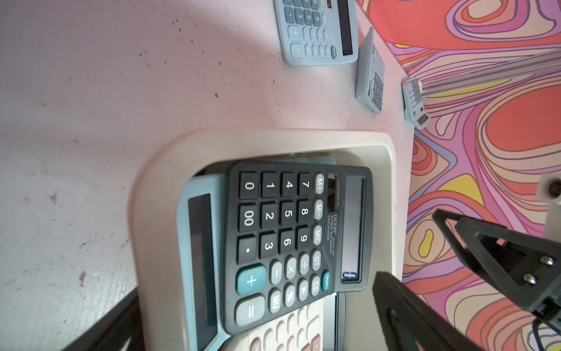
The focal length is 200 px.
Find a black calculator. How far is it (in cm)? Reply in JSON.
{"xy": [301, 210], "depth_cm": 15.4}
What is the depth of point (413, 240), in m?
0.70
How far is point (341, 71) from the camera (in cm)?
38.3
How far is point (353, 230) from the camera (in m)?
0.20
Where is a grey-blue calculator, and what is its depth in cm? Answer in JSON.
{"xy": [318, 29], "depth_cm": 30.0}
